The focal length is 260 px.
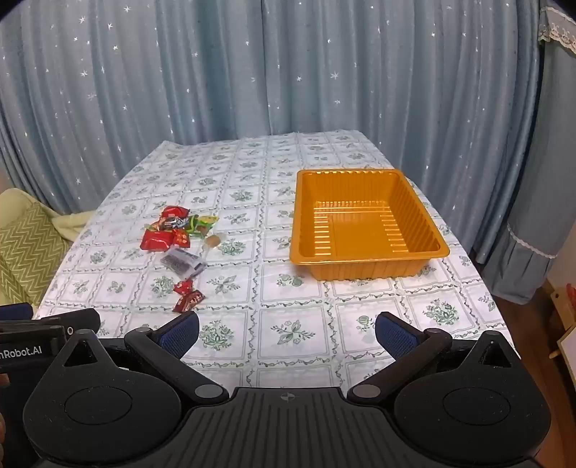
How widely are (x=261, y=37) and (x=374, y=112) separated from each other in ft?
1.726

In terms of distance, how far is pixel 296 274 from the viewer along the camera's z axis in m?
0.397

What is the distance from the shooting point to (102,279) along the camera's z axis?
0.417m

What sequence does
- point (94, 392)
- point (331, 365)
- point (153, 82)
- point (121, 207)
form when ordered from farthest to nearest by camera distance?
1. point (153, 82)
2. point (121, 207)
3. point (331, 365)
4. point (94, 392)

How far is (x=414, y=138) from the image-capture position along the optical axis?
0.972 meters

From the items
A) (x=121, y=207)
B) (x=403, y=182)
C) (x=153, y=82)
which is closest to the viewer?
(x=403, y=182)

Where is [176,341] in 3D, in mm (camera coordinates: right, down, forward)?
(-45, 38, 100)

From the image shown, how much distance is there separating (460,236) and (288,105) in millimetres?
1164

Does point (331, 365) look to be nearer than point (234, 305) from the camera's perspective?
Yes

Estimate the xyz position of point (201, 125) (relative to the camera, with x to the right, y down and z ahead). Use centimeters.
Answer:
(-33.6, -48.5, 94.5)

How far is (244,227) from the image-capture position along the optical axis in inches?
19.82

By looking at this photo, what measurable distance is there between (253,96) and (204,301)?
77.2 centimetres

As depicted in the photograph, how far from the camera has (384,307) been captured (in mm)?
338

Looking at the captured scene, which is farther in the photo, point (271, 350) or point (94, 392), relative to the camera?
point (271, 350)

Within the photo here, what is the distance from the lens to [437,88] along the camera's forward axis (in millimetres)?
770

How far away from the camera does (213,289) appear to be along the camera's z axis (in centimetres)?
38.8

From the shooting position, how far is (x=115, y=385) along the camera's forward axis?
0.165 feet

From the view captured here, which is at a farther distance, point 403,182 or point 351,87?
point 351,87

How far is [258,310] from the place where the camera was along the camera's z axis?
1.162ft

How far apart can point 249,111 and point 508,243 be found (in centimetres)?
134.7

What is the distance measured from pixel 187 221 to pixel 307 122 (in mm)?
692

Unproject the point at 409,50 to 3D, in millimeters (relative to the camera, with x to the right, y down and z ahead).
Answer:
(471, -764, 746)

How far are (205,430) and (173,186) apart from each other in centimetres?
69.9
